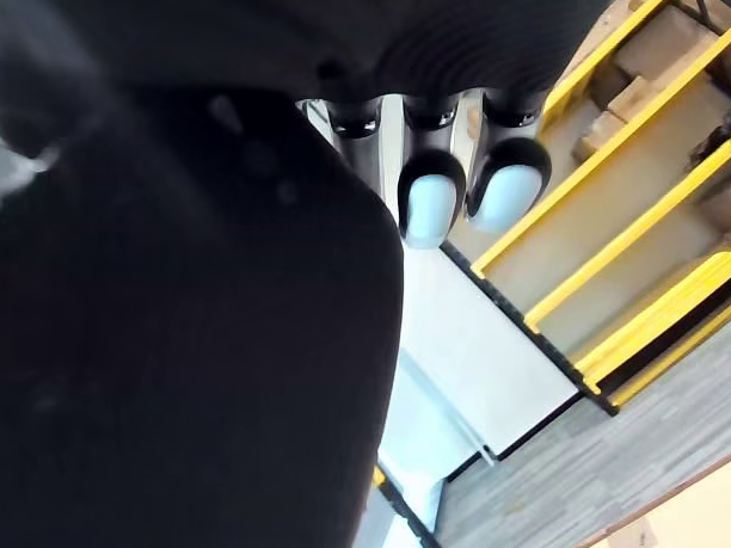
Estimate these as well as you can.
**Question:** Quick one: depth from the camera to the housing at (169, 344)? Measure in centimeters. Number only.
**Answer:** 4.7

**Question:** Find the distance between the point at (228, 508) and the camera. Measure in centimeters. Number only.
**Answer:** 4.7

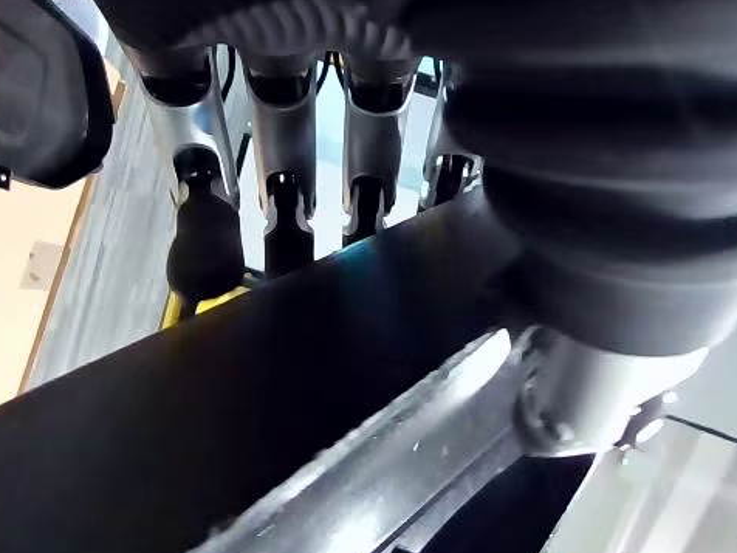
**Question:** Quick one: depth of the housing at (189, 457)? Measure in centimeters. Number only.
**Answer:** 7.5

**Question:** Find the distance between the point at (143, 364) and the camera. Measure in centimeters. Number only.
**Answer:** 8.6

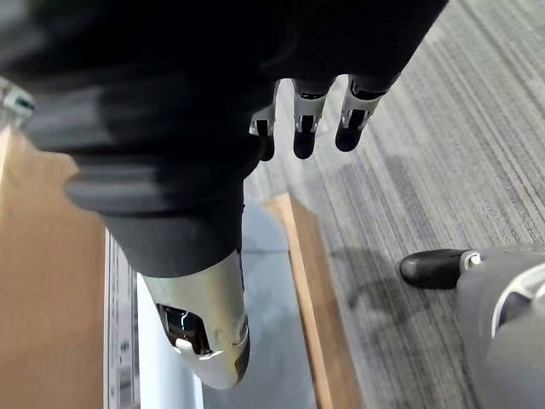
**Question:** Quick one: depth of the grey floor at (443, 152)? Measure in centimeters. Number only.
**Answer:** 54.0

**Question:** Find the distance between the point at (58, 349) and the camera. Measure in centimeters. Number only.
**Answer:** 12.0

